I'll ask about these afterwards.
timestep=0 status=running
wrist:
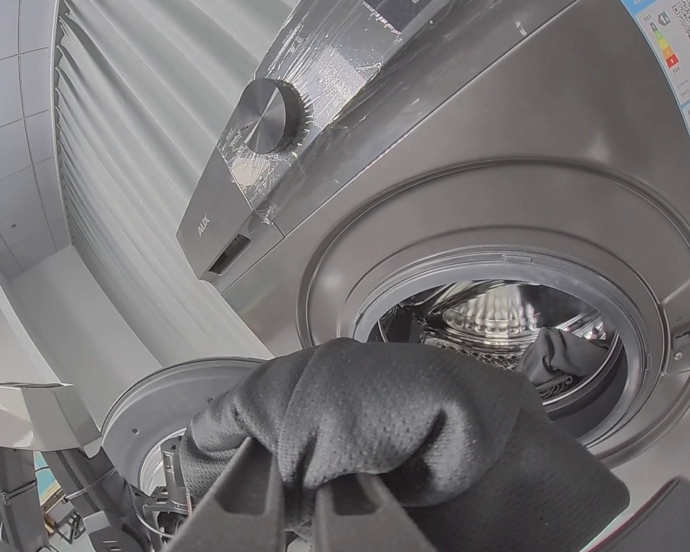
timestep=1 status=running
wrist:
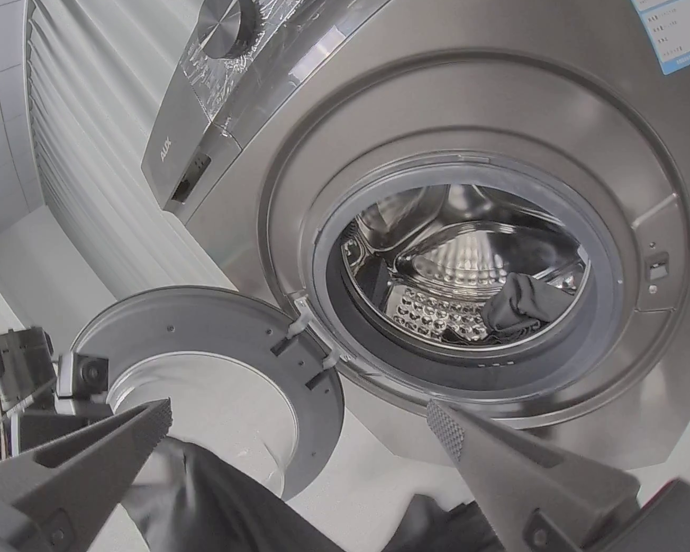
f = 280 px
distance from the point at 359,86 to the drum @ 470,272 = 506 mm
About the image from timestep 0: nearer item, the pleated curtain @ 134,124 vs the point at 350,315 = The point at 350,315
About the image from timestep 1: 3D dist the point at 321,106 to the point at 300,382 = 343 mm
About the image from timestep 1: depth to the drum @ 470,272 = 587 mm
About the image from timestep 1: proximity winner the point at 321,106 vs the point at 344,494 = The point at 321,106
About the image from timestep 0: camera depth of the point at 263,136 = 192 mm
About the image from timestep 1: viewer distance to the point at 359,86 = 172 mm
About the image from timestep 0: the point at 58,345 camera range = 2251 mm
